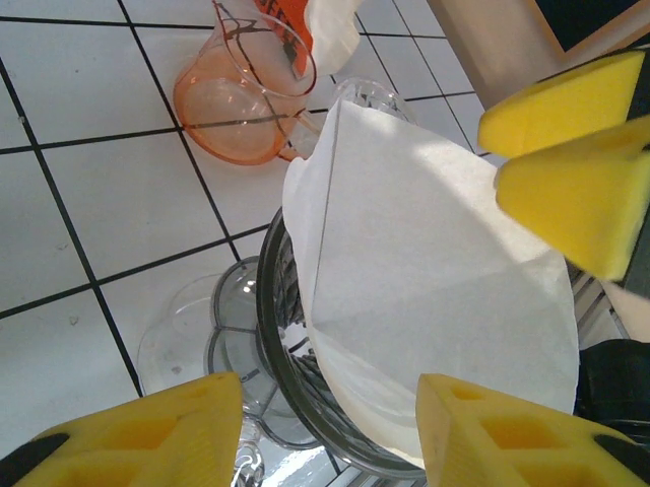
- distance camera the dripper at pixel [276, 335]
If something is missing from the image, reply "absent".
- It's 114 mm away.
